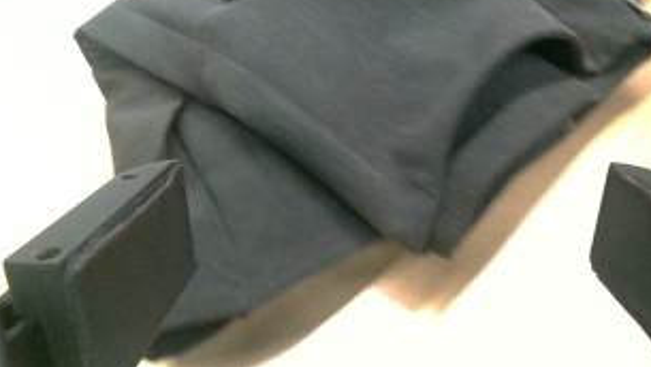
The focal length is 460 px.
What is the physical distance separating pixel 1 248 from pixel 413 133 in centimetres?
19.1

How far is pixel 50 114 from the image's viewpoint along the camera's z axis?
266 millimetres

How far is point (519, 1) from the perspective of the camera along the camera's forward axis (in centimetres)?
20.4

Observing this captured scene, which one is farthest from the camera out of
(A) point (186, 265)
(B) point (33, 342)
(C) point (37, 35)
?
(C) point (37, 35)

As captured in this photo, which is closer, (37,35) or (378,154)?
(378,154)

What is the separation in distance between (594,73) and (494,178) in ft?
0.296

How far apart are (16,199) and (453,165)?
20.8 cm

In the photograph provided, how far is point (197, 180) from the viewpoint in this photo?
199 millimetres

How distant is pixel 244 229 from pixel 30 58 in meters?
0.202

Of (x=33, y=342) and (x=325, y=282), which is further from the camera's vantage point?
(x=325, y=282)

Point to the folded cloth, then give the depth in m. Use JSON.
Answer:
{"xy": [359, 84], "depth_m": 0.196}

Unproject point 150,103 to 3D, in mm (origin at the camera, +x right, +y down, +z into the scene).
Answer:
(-81, -37, 223)

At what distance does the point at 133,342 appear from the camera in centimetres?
7.8

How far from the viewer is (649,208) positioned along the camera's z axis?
0.076 m

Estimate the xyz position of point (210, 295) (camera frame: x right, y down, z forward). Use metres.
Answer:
(-0.043, 0.042, 0.178)

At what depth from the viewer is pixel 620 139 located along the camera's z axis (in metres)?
0.220

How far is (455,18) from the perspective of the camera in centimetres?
20.3

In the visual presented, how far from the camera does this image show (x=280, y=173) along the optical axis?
19.7 cm
